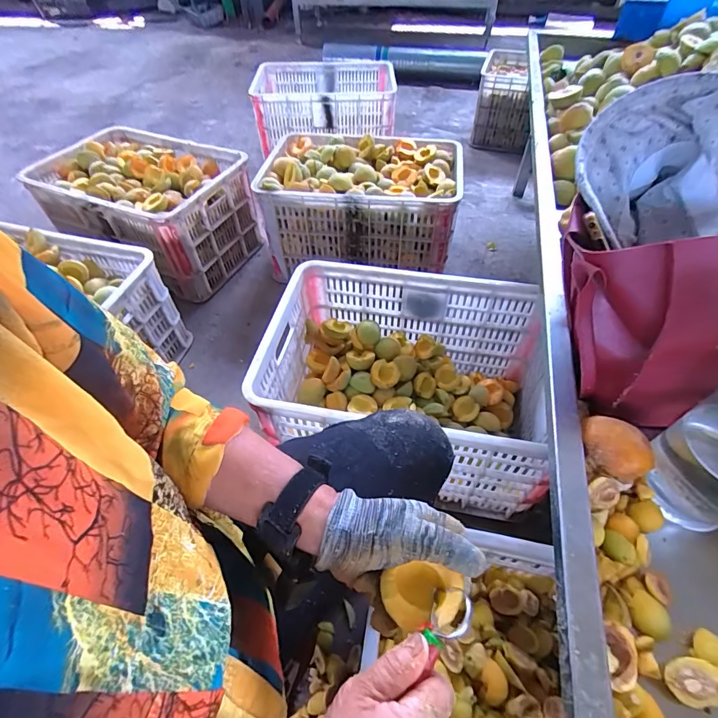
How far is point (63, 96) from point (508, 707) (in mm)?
2717

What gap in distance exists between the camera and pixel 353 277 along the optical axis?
814mm

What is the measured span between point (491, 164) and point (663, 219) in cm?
137.0

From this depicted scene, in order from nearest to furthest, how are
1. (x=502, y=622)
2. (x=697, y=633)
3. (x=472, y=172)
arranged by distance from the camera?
(x=697, y=633), (x=502, y=622), (x=472, y=172)

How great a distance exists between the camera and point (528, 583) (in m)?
0.527

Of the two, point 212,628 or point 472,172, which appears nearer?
point 212,628

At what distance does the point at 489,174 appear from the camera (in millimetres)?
1607

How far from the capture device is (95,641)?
18.6cm

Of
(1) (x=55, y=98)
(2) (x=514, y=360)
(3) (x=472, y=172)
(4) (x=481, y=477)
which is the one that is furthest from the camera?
(1) (x=55, y=98)

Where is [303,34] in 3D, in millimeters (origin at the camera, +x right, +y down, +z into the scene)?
(-311, -1802, 2219)

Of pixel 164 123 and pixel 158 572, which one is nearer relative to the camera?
pixel 158 572

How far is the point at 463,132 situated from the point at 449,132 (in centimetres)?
11.7

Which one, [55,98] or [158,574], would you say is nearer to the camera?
[158,574]

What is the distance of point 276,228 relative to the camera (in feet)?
3.469

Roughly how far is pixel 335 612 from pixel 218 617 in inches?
20.04

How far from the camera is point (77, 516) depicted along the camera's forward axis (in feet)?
0.618

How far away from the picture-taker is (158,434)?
0.302 m

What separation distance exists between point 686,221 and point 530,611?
1.574ft

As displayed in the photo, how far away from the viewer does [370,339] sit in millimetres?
877

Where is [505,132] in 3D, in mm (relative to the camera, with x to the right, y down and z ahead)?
(596, -921, 1625)

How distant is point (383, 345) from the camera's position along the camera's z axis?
0.869 m

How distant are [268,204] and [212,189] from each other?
19.1 centimetres

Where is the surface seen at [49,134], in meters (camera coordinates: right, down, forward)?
(-1.404, -1.019, 1.814)
